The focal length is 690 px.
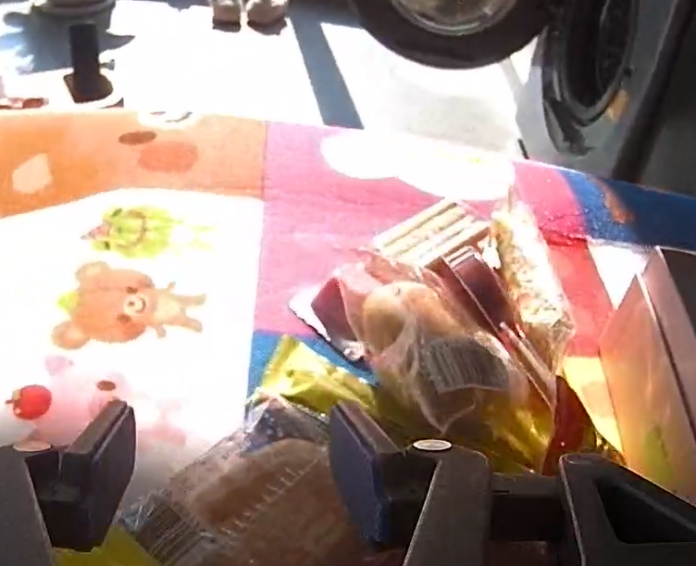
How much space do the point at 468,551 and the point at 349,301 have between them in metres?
0.220

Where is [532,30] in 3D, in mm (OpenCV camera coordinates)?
(436, -562, 1469)

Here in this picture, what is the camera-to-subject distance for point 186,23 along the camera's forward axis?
6.253 ft

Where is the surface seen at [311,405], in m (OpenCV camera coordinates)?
(-0.014, 0.049, 0.277)

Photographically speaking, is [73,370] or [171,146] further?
[171,146]

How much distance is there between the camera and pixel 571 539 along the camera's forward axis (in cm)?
8.1

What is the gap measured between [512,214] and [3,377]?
0.893 feet

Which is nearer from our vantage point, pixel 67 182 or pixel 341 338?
pixel 341 338

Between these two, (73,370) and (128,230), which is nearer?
(73,370)

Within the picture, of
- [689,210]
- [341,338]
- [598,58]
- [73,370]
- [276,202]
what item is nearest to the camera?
[73,370]

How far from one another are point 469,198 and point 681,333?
0.593ft

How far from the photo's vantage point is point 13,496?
0.264 ft

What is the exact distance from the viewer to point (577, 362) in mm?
341

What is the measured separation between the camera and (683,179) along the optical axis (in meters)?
0.947

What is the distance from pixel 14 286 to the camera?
1.078 ft

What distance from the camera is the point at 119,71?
1.653 metres

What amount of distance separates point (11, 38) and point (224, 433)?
6.102 ft

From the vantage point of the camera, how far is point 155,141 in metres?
0.427

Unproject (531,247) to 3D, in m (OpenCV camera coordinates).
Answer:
(0.094, -0.017, 0.346)

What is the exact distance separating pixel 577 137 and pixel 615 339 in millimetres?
1042

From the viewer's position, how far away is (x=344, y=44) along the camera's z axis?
1.939 m

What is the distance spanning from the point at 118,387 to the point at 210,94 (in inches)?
57.12

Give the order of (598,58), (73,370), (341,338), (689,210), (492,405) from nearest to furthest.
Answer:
1. (492,405)
2. (73,370)
3. (341,338)
4. (689,210)
5. (598,58)
